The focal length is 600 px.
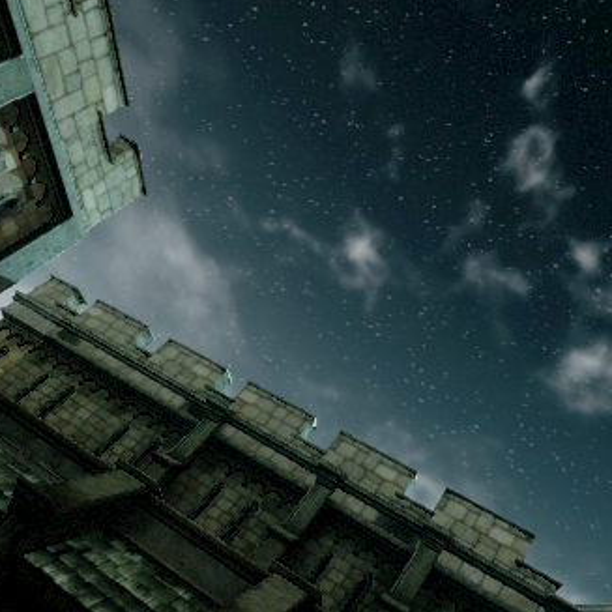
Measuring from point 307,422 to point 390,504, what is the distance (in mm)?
3199

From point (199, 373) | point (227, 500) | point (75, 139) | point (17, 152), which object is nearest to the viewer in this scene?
point (17, 152)

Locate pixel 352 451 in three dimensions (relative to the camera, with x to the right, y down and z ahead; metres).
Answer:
(1.18, 3.78, 14.80)

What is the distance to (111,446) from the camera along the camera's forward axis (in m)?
15.0

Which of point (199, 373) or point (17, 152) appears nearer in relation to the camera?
point (17, 152)

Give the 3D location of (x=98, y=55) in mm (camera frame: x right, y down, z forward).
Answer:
(-4074, -4696, 12681)

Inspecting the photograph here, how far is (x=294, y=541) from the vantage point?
1250 cm

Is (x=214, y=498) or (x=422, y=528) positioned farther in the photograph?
(x=214, y=498)

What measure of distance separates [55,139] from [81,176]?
1.05 metres

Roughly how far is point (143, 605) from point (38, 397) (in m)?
9.72

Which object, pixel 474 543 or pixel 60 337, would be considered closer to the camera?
pixel 474 543

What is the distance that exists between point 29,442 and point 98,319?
749cm

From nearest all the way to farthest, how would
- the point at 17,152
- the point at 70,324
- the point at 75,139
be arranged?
the point at 17,152
the point at 75,139
the point at 70,324

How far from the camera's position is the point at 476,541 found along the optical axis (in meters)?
13.0

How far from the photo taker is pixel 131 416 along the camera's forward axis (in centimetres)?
1577

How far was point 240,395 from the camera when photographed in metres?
16.2

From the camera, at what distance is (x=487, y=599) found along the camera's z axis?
11.9m

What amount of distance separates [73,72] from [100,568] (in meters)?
9.23

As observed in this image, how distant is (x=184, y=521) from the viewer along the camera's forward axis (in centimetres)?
987

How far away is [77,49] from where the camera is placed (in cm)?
1225

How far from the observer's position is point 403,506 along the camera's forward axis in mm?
13646

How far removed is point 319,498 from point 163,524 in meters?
4.72

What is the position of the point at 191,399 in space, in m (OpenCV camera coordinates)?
(-3.10, 2.62, 15.89)
